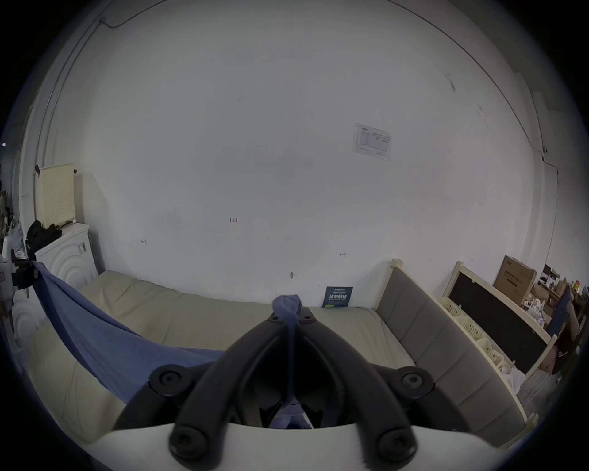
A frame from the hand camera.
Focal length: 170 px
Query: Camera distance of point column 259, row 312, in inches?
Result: About 34.7 in
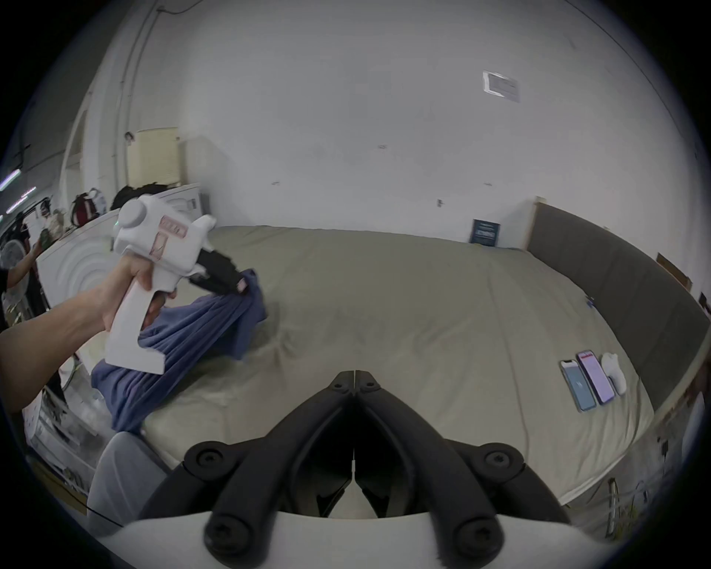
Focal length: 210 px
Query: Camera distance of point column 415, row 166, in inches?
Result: About 38.8 in
